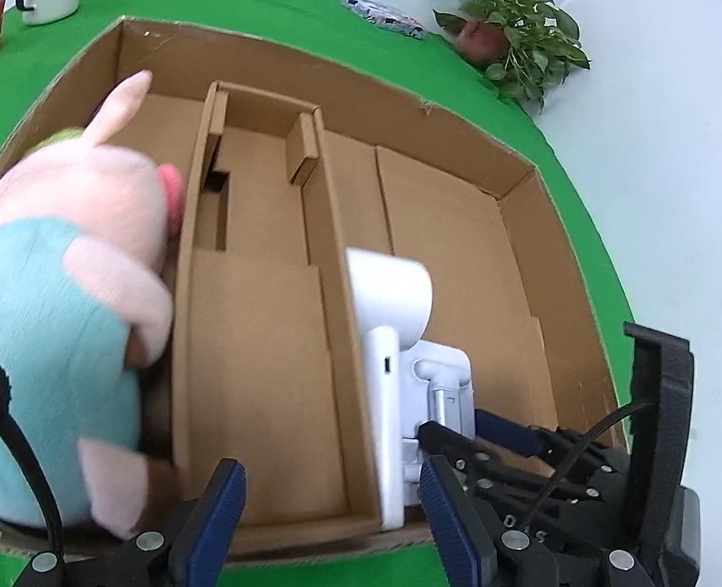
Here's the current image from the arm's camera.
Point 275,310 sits 7.1 inches from the camera.
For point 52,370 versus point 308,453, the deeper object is point 308,453.
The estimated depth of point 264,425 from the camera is 5.9 inches.
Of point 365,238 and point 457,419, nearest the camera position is point 457,419.
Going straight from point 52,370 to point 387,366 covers 6.4 inches.
